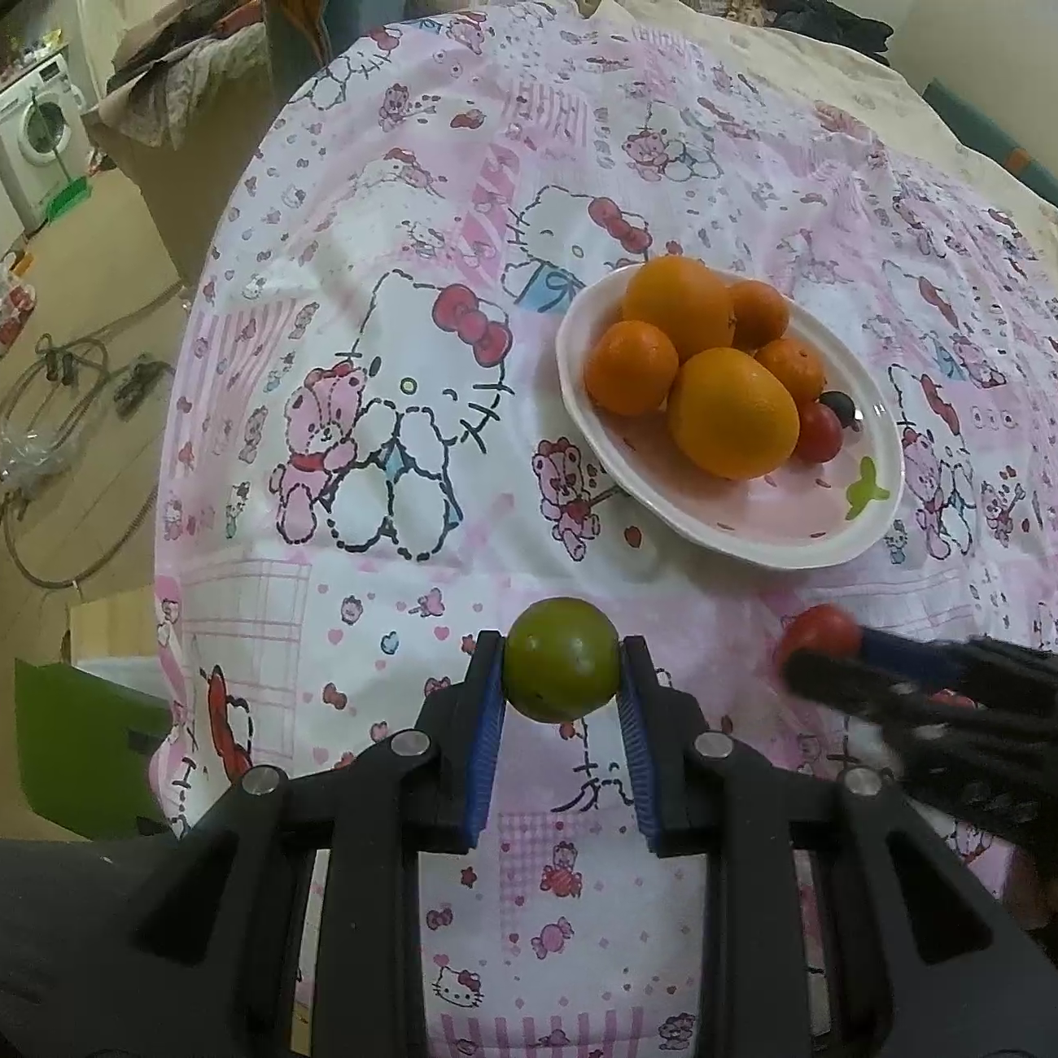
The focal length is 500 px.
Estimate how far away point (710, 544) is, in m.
0.184
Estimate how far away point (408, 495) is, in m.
0.187
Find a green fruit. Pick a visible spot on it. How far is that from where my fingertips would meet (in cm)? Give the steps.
Where the fingertips would meet: pixel (558, 653), depth: about 13.1 cm
Green fruit: pixel (562, 648), depth: about 10.7 cm
Ahead = object depth - fingertip depth = 10.7 - 13.1 = -2.4 cm
Right of the fingertips: about 0.1 cm
Down from the fingertips: about -0.7 cm
Distance = sqrt(ahead^2 + right^2 + down^2) = sqrt((-2.4)^2 + 0.1^2 + (-0.7)^2) = 2.5 cm
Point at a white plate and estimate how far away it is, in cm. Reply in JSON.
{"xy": [789, 519], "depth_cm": 22.5}
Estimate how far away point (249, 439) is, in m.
0.189
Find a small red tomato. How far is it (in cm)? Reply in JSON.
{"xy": [820, 442], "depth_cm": 23.2}
